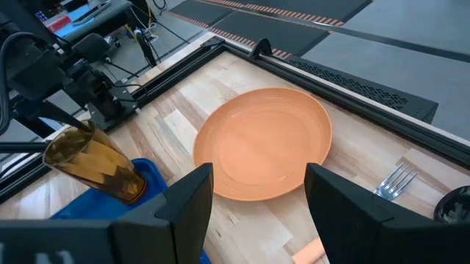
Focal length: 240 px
How far to the side of the end effector does the cup lie, in inches? No need to be exact. Just the number. Positive means left.
9
what in-plane offset gets the end effector aligned with the fork in the wrist cam view
(Unit: inches) No need to be exact. Just the number. Positive means left and up.
-8, -5
To get the tool pointing straight at the light orange handle, which way do I go and by how much, in inches? No need to be exact. Just the number. Count left and up as positive.
-3, -8
From where this photo was taken, how far away is the fork, in inches? No need to be exact. Just the number.
13
